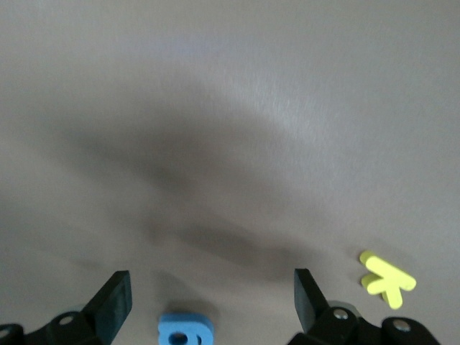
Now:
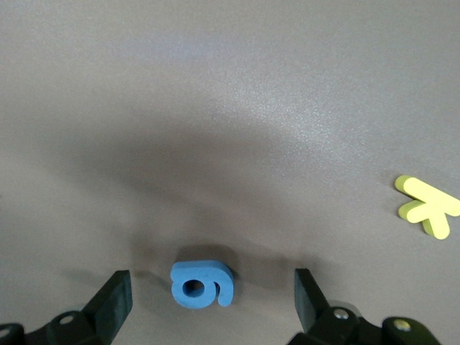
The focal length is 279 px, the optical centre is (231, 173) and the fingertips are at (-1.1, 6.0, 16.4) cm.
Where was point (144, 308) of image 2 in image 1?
out of view
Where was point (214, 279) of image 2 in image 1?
[197, 333]
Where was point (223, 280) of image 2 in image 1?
[205, 334]
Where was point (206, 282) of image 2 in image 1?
[189, 334]
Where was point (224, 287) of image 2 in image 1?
[205, 340]
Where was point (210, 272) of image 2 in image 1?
[194, 326]
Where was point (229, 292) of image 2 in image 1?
[209, 344]
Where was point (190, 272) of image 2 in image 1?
[175, 325]
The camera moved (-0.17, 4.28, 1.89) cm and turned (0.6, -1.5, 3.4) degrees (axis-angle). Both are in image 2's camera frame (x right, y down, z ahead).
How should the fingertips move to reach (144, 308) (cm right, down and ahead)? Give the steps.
Same point in image 1: out of view, so can't triangulate
Depth ≈ 15.9 cm
Right of the camera = (x - centre x) * depth / focal length = (144 - 231) * 15.9 / 279 = -5.0 cm
Down from the camera = (y - centre y) * depth / focal length = (308 - 173) * 15.9 / 279 = 7.7 cm
Offset = (right, down, depth) - fingertips = (-5.0, 7.7, 15.9) - (-1.1, 6.0, 16.4) = (-3.9, 1.7, -0.5) cm
Between the fingers? maybe
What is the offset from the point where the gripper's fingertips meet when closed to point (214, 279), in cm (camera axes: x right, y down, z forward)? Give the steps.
Same point in image 1: (197, 333)
Lens distortion: small
With the camera's turn undone = (197, 333) rotated by (-0.6, 1.5, -3.4) degrees = (214, 338)
Disparity in y = 338 - 279 = 59 px
Pixels from centre = 338 - 173 = 165 px
Depth = (focal length * move down - pixels from centre * move ahead) / disparity = (279 * 4.28 - 165 * 1.89) / 59 = (1194.12 - 311.85) / 59 = 882.27 / 59 = 15.0 cm
Right of the camera = (x - centre x) * depth / focal length = (214 - 231) * 15.0 / 279 = -0.9 cm
Down from the camera = (y - centre y) * depth / focal length = (279 - 173) * 15.0 / 279 = 5.7 cm
Offset = (right, down, depth) - fingertips = (-0.9, 5.7, 15.0) - (-1.1, 6.0, 16.4) = (0.2, -0.3, -1.4) cm
Between the fingers? yes
